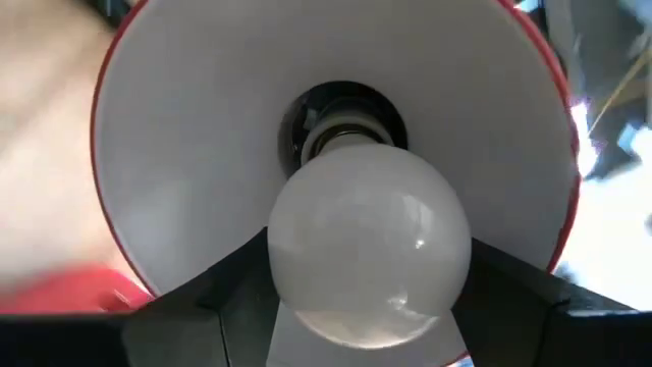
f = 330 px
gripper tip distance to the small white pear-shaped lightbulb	1.6 inches.
